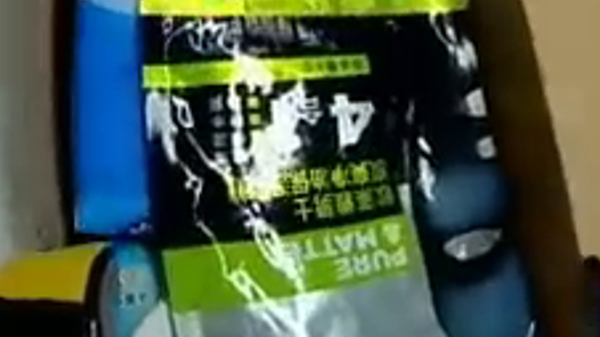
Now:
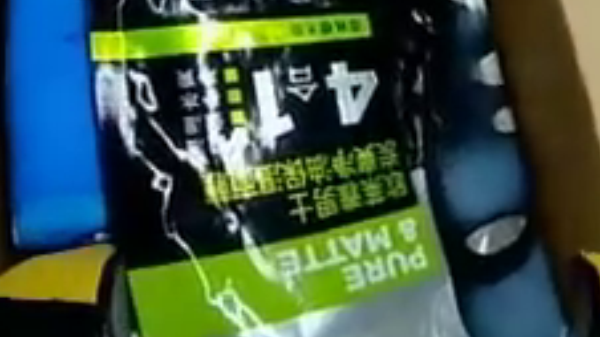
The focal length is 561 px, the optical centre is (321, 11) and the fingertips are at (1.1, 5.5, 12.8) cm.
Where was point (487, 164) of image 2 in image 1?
[467, 183]
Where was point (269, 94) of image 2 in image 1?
[283, 118]
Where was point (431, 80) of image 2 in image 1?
[420, 111]
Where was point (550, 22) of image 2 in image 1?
[529, 63]
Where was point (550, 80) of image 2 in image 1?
[529, 114]
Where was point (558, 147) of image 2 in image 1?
[533, 171]
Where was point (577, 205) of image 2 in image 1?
[548, 222]
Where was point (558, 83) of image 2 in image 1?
[535, 116]
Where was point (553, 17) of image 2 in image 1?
[530, 58]
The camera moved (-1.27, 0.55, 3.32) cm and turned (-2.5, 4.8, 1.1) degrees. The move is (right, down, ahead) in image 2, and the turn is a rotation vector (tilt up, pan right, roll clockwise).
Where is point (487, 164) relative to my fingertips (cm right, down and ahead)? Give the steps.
In image 1: (467, 183)
Lens distortion: noticeable, but triangulation still works here
Without the rotation = (467, 183) rotated by (2.5, -4.8, -1.1) degrees = (419, 151)
Shift in x = 419 - 487 = -68 px
Pixels from centre = 419 - 321 = 98 px
Depth = (focal length · move right - pixels from centre · move ahead) / shift = (561 · (-1.27) - 98 · 3.32) / (-68) = (-712.47 - 325.36) / (-68) = -1037.83 / (-68) = 15.3 cm
Right of the camera ≈ 4.8 cm
Down from the camera ≈ 4.4 cm
Offset = (right, down, depth) - fingertips = (4.8, 4.4, 15.3) - (1.1, 5.5, 12.8) = (3.7, -1.1, 2.5) cm
Would the fingertips close on that exact spot? no
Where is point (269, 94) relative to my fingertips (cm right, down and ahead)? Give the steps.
In image 1: (283, 118)
Lens distortion: small
Without the rotation = (283, 118) rotated by (2.5, -4.8, -1.1) degrees = (238, 95)
Shift in x = 238 - 269 = -31 px
Pixels from centre = 238 - 321 = -83 px
Depth = (focal length · move right - pixels from centre · move ahead) / shift = (561 · (-1.27) - (-83) · 3.32) / (-31) = (-712.47 - (-275.56)) / (-31) = -436.91 / (-31) = 14.1 cm
Right of the camera = (x - centre x) · depth / focal length = (269 - 321) · 14.1 / 561 = -1.3 cm
Down from the camera = (y - centre y) · depth / focal length = (94 - 11) · 14.1 / 561 = 2.1 cm
Offset = (right, down, depth) - fingertips = (-1.3, 2.1, 14.1) - (1.1, 5.5, 12.8) = (-2.4, -3.4, 1.3) cm
Would the fingertips close on that exact spot? no
